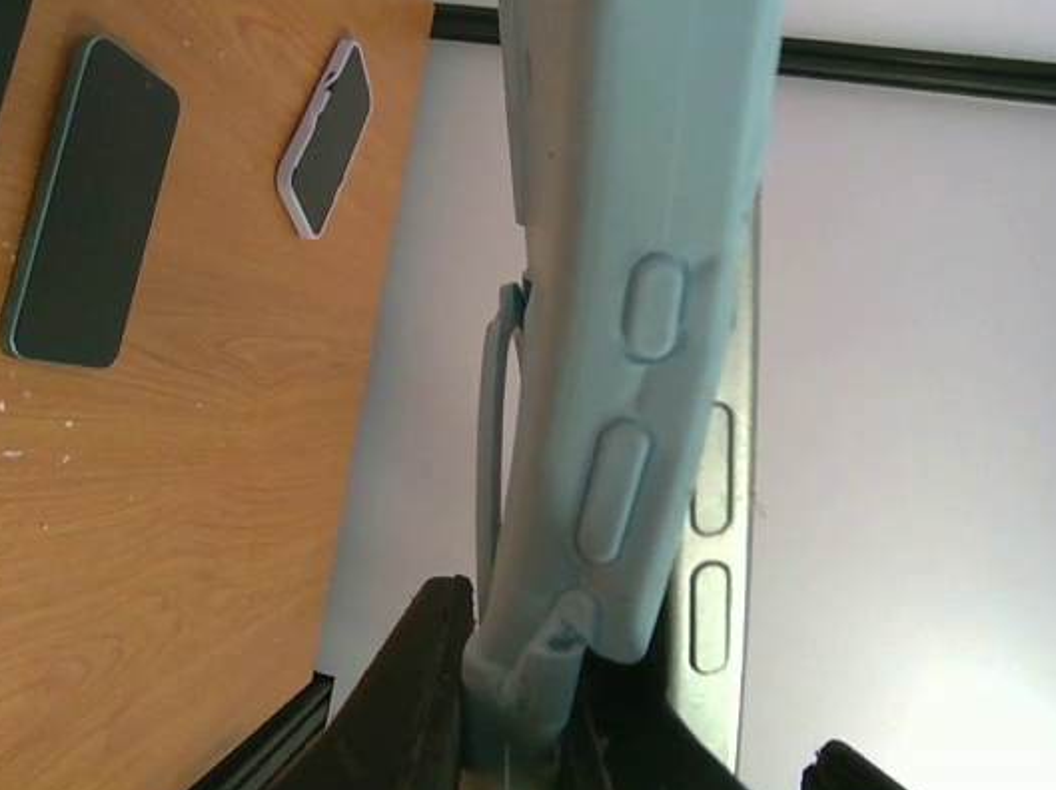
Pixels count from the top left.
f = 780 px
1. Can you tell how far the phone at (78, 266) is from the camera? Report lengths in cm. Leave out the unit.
35.3
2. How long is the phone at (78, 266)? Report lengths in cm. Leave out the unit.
14.7
